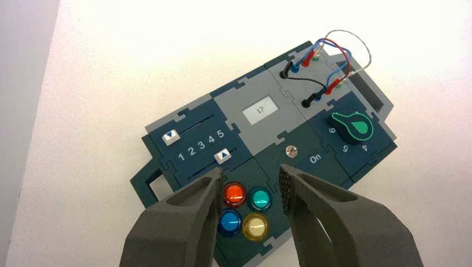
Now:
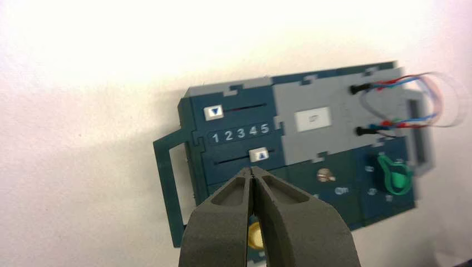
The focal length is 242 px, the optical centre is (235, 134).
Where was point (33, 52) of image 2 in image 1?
[185, 54]
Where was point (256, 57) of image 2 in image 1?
hidden
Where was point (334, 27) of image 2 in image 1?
[390, 60]
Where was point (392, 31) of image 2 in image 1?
[441, 67]
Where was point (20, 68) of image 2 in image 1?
[176, 62]
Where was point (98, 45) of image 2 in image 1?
[223, 54]
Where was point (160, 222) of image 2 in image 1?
hidden
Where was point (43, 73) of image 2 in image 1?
[188, 66]
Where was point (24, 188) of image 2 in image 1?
hidden
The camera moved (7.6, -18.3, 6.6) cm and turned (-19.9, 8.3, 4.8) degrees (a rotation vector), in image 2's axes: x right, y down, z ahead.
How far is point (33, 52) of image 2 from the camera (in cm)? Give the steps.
Match in image 1: (185, 54)
Lens distortion: small
Corrected for the turn = (185, 54) rotated by (19.9, -8.3, -4.8) degrees = (119, -56)
Shift in y = -56 − 52 = -108 px
Pixels from centre = -56 − 134 = -190 px
Depth = (focal length × move down − pixels from centre × move ahead) ÷ shift = (242 × (-18.3) − (-190) × 6.6) ÷ (-108) = (-4428.6 − (-1254)) ÷ (-108) = -3174.6 ÷ (-108) = 29.4 cm
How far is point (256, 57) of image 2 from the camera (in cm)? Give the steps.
Match in image 1: hidden, so can't triangulate
Depth by eye ≈ 37.5 cm
